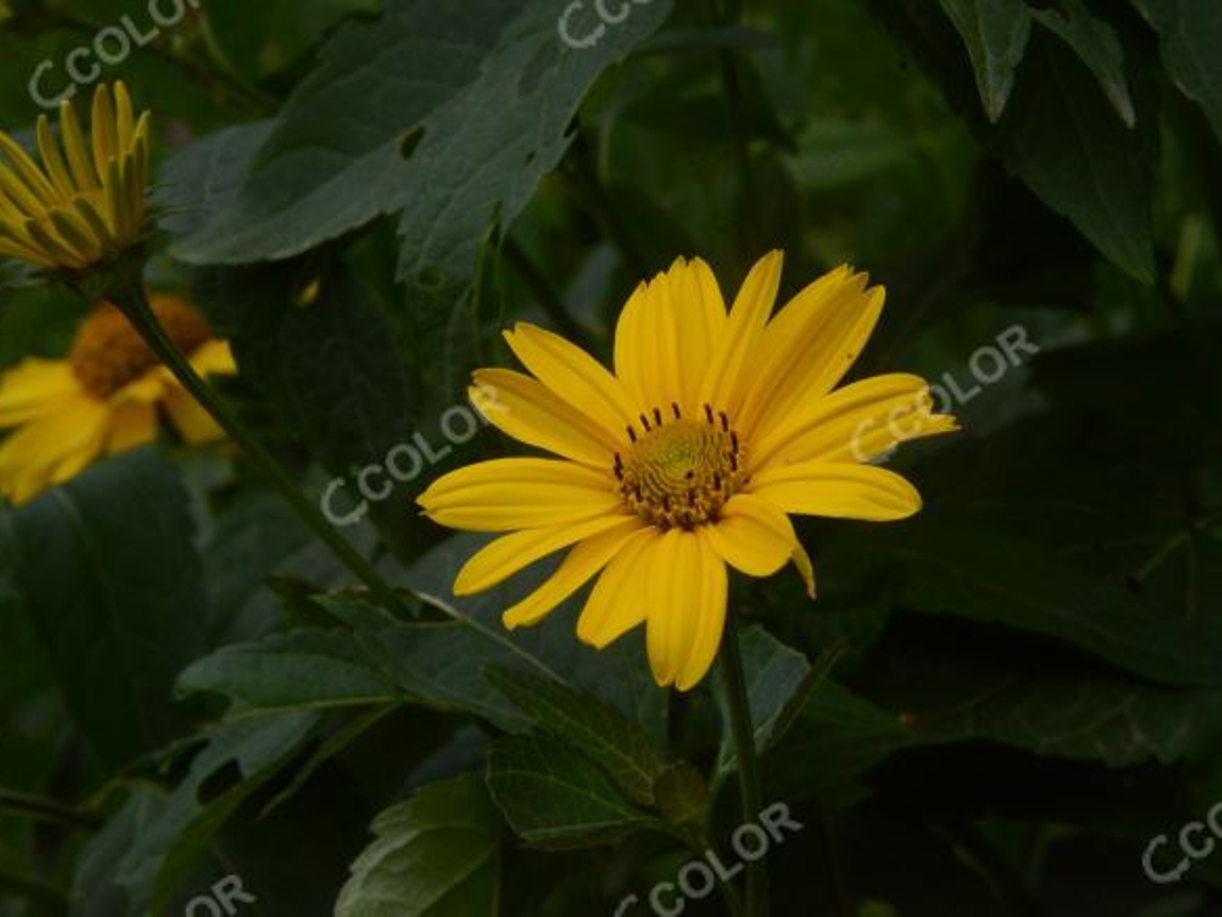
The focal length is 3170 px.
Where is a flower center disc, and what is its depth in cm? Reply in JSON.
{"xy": [126, 348], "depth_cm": 47.9}
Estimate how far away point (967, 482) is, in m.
0.44
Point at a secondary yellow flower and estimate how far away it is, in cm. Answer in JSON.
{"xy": [683, 455], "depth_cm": 32.9}
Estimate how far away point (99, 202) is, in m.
0.35
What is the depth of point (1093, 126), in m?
0.36
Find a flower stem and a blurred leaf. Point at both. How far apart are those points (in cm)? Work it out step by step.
Flower stem: pixel (245, 436), depth ≈ 35.1 cm
Blurred leaf: pixel (111, 595), depth ≈ 43.3 cm
Difference in the image plane ≈ 3.8 cm
Depth difference = 43.3 - 35.1 = 8.2 cm
Total distance = √(difference in the image plane² + depth difference²) = √(3.8² + 8.2²) = 9.0 cm
